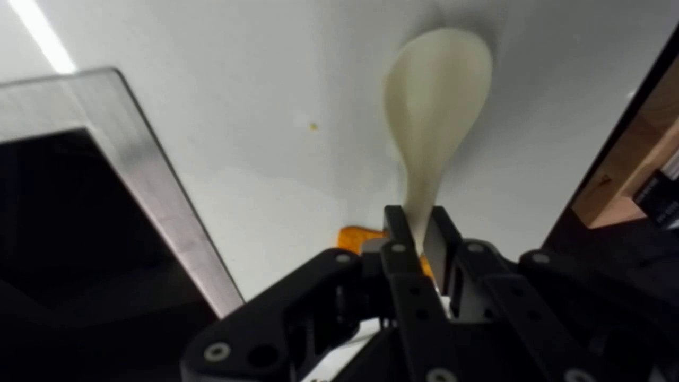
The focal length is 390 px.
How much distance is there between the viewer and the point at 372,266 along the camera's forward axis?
0.126 metres

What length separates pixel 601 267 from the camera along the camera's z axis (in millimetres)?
1321

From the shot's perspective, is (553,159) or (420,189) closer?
(420,189)

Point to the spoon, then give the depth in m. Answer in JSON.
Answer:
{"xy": [440, 80], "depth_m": 0.122}

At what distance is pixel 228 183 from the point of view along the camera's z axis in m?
0.157

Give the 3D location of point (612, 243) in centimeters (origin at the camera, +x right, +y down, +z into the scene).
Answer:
(93.7, 17.8, 135.1)

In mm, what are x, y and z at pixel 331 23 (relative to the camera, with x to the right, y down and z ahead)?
(-3, -51, 118)

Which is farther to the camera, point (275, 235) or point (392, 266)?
point (275, 235)

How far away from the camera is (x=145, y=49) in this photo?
0.111 metres

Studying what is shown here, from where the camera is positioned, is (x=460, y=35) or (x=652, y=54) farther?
(x=652, y=54)

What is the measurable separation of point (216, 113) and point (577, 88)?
146 millimetres

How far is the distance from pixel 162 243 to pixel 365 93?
11.5 cm

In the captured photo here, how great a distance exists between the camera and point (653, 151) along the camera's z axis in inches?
11.76

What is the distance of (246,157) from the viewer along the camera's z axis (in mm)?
149

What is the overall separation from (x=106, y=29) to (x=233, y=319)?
8.4cm

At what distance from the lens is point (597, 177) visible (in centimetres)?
35.1

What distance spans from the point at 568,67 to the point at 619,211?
0.272 meters

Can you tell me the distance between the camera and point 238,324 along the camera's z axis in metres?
0.092
